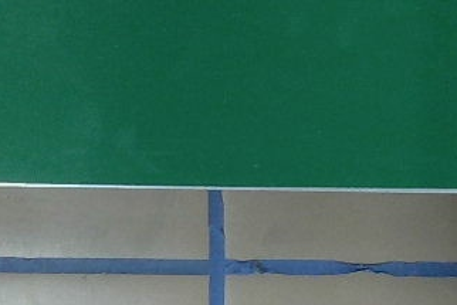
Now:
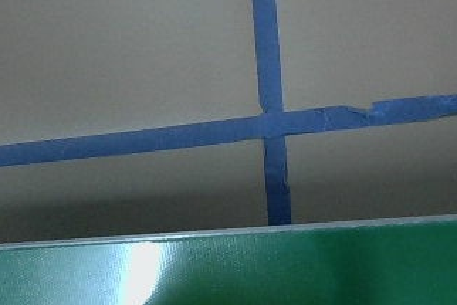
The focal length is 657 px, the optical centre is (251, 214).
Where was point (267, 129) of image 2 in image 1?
out of view
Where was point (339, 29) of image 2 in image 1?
out of view
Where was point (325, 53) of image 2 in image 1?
out of view
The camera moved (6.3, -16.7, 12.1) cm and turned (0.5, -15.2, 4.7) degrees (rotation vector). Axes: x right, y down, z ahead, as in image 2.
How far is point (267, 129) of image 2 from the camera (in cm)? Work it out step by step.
Match in image 1: out of view, so can't triangulate
Estimated depth ≈ 28.1 cm
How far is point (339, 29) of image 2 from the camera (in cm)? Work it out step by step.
Match in image 1: out of view, so can't triangulate
Estimated depth ≈ 27.1 cm
